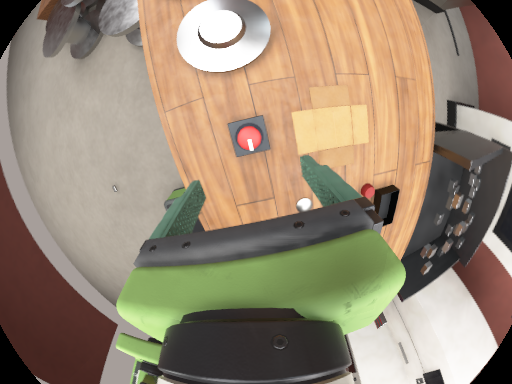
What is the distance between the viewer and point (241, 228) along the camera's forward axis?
0.075 m

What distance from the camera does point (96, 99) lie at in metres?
0.951

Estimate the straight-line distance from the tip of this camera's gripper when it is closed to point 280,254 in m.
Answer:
0.134

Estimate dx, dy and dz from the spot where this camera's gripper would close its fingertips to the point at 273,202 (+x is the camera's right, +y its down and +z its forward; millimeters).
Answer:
(60, 48, 354)

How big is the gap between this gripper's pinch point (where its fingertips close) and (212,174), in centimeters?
32.9

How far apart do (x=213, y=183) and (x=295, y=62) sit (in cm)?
41.1

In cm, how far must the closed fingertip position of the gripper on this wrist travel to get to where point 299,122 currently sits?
31.5

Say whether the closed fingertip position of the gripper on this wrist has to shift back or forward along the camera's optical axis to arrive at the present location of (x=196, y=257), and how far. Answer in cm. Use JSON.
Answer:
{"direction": "back", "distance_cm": 12.1}

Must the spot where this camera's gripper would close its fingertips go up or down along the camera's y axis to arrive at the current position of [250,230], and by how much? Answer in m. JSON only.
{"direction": "down", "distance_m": 0.032}

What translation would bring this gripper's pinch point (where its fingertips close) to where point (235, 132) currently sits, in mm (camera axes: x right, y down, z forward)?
(-47, -137, 240)

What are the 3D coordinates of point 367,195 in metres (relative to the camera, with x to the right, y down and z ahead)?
(0.381, 0.012, 0.510)

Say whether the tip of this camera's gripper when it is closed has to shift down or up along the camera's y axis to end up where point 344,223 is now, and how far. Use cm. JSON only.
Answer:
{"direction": "down", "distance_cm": 2.8}

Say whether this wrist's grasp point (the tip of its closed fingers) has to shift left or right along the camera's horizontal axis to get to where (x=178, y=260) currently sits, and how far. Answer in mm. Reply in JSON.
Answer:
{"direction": "left", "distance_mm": 27}

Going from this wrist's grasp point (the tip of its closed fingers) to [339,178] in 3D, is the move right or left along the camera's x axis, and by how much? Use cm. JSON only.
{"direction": "right", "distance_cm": 6.5}

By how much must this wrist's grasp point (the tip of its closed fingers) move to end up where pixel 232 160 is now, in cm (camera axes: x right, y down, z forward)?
(-5.9, -7.2, 28.8)

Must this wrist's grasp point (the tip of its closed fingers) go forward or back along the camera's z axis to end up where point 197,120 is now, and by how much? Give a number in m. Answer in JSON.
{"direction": "forward", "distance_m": 0.231}

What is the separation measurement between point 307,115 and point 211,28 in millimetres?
333

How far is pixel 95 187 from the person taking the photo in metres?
1.357

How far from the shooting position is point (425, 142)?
44.0 centimetres

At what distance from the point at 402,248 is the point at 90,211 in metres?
3.079
